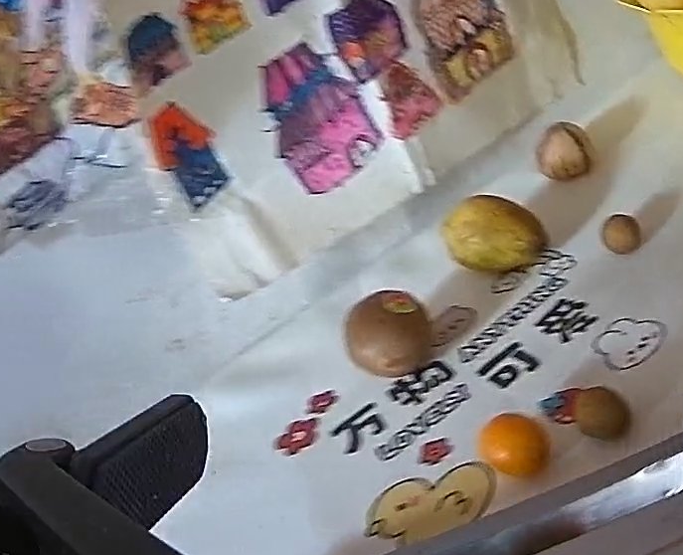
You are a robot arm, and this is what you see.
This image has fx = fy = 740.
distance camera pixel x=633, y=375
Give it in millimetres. about 382 mm
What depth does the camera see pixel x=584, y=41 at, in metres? about 0.628 m
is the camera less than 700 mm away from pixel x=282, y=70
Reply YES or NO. YES
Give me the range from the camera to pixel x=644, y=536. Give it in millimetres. about 289 mm
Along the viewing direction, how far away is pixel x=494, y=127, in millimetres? about 612 mm
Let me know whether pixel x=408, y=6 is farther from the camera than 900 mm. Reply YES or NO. NO
